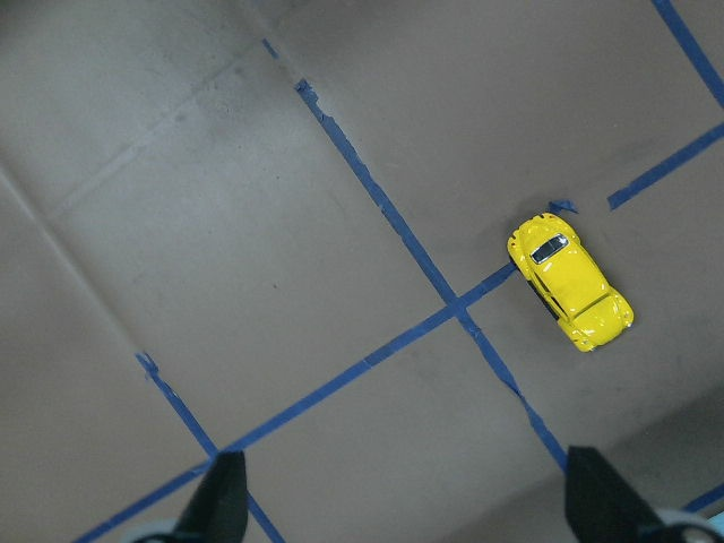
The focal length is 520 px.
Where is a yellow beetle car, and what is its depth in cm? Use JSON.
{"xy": [589, 310], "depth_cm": 37.0}
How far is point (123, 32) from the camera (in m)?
0.406
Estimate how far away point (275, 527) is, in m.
0.451
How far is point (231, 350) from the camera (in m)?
0.433
